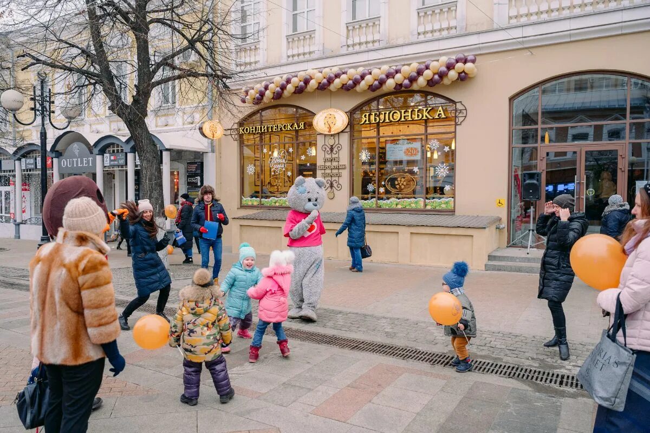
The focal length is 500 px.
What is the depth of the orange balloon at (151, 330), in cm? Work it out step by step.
Endpoints: (132, 332), (169, 332)
Physical size ≈ 29.4 cm
Size in pixels = 169 − 132 = 37 px
Depth = focal length × physical size / size in pixels = 500 × 29.4 / 37 = 397.3 cm
